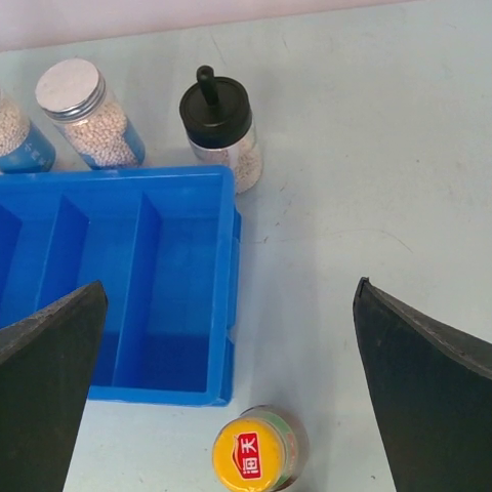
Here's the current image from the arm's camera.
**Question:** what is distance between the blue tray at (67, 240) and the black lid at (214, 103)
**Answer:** 19.8 centimetres

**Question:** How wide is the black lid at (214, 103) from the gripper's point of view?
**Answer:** 6.4 centimetres

